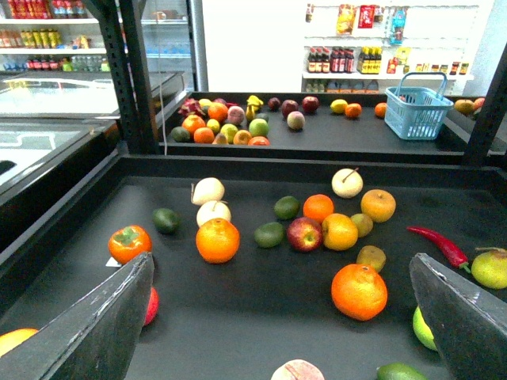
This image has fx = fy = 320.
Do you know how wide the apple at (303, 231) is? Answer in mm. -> About 79 mm
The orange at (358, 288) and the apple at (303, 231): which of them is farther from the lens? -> The apple
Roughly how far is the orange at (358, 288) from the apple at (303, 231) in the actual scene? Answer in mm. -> About 194 mm
